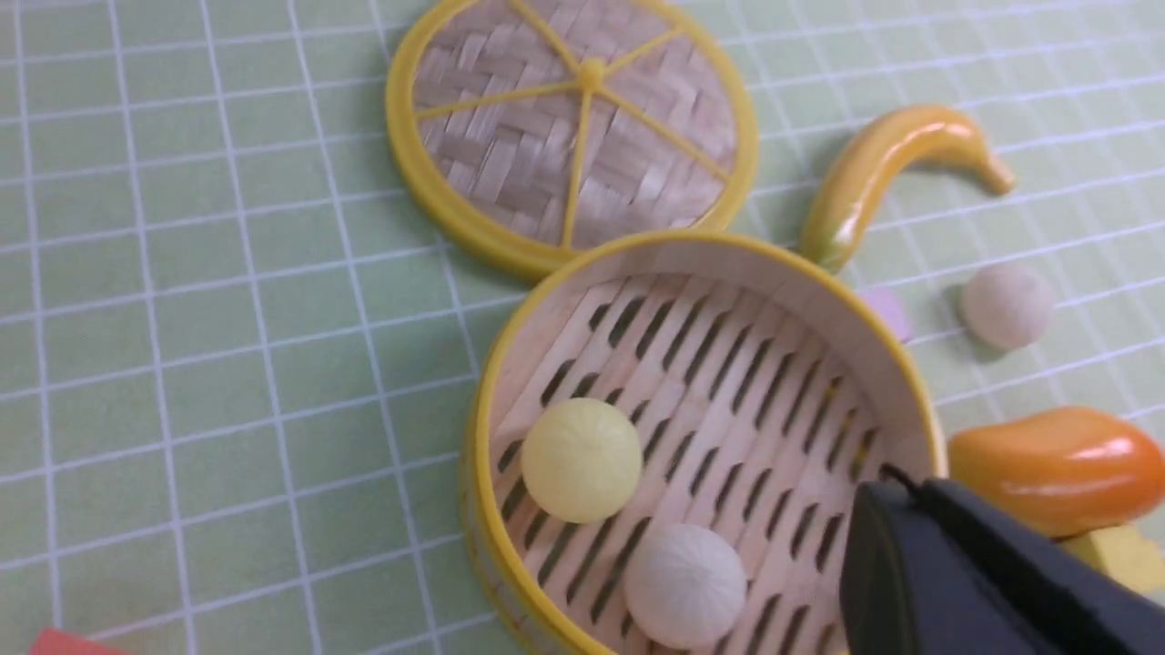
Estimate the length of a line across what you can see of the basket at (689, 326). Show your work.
True size ≈ 22.0 cm
Edges: (465, 444), (942, 441)
Size in the image = √((942 − 465)² + (444 − 441)²) = 477 px
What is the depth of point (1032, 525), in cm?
41.8
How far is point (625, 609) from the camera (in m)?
0.358
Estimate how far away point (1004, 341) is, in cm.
48.5
